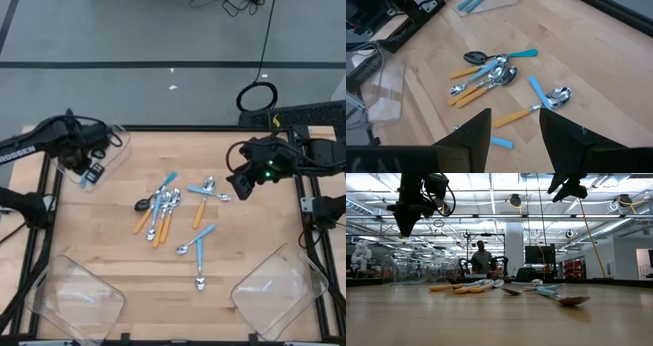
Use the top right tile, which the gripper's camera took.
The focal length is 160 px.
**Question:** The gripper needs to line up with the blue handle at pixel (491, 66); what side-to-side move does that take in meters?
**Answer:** The side-to-side move that centers the gripper on the blue handle at pixel (491, 66) is 0.034 metres left.

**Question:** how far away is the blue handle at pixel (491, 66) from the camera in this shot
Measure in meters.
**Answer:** The distance between the camera and the blue handle at pixel (491, 66) comes out to 0.412 metres.

